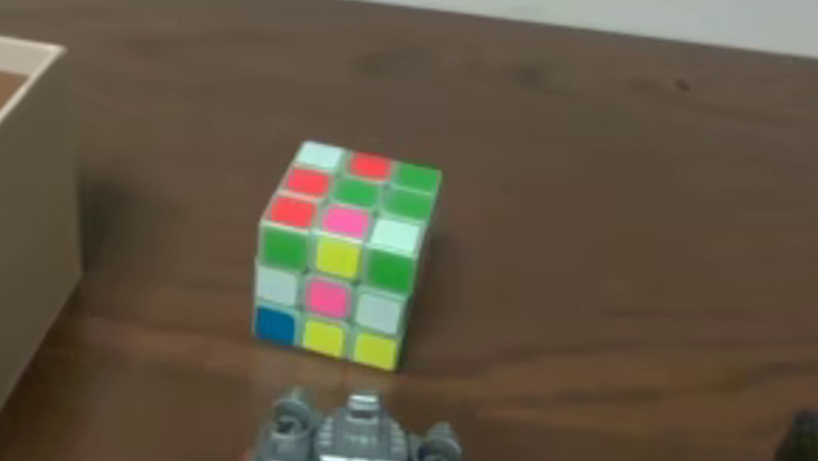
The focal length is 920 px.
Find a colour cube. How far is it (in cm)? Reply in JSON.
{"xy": [343, 230], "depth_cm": 31.2}
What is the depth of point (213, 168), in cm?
43.6
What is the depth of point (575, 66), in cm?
56.5
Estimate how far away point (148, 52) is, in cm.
52.6
